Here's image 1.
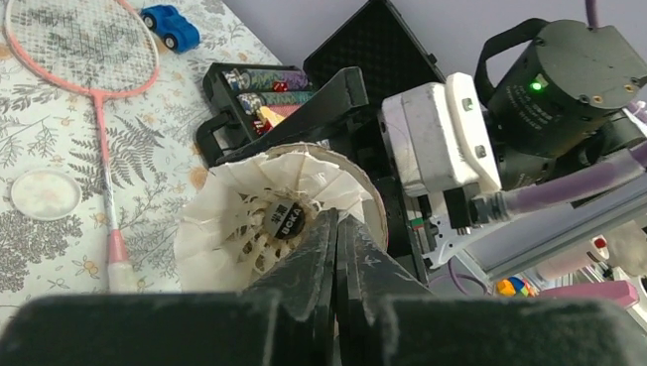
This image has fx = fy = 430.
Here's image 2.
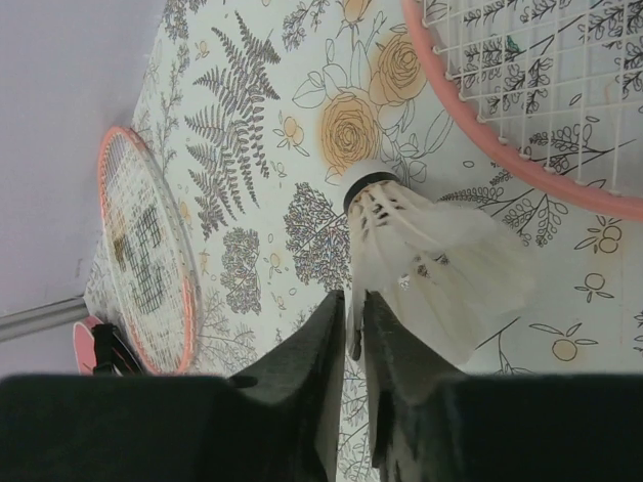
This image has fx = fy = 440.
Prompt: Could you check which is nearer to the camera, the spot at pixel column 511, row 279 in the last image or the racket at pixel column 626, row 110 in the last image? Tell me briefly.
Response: Going with the racket at pixel column 626, row 110 in the last image.

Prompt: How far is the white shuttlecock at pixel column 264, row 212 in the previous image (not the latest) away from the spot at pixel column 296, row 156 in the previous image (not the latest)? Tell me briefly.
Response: They're about 2.5 centimetres apart.

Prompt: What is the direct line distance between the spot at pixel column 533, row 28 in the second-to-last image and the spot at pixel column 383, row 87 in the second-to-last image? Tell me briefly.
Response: My estimate is 56.6 centimetres.

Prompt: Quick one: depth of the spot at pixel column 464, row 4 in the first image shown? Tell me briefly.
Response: Depth: 72.0 centimetres.

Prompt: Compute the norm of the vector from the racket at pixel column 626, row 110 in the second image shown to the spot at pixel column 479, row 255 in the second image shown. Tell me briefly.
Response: It comes to 6.1 centimetres.

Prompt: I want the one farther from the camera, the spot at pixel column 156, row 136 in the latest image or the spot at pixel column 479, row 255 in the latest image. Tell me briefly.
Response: Farther: the spot at pixel column 156, row 136 in the latest image

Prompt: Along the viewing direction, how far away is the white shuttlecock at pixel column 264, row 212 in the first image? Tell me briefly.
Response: 16.0 centimetres or so.

